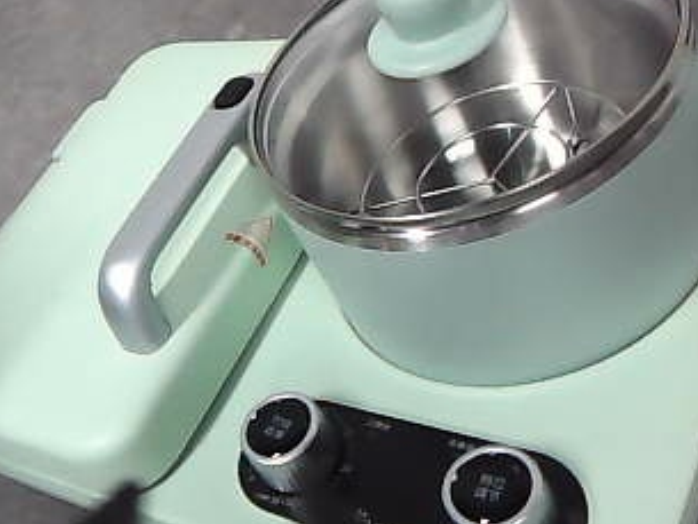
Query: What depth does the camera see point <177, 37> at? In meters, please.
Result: Around 0.766 m.
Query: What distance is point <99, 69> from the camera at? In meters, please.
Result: Around 0.778 m.
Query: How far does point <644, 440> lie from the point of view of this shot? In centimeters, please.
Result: Around 35.7 cm.
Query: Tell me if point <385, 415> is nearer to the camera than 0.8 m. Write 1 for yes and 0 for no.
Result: 1
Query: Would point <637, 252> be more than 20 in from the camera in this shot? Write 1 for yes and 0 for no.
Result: 0
